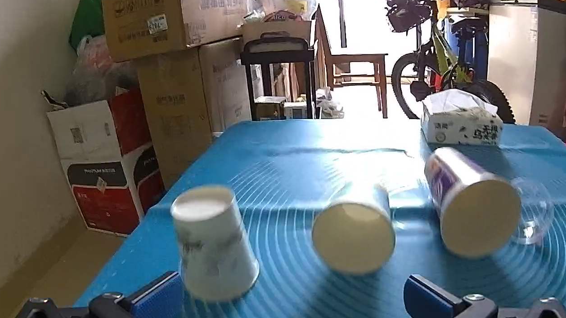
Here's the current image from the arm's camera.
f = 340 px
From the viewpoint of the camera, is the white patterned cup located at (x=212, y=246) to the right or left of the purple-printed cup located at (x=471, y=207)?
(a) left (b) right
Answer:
a
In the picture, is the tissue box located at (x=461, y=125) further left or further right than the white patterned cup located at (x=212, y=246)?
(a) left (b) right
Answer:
b
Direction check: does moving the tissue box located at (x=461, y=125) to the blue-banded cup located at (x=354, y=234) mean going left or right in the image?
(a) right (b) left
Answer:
b
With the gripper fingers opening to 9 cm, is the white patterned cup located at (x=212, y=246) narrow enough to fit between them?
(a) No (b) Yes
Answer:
b
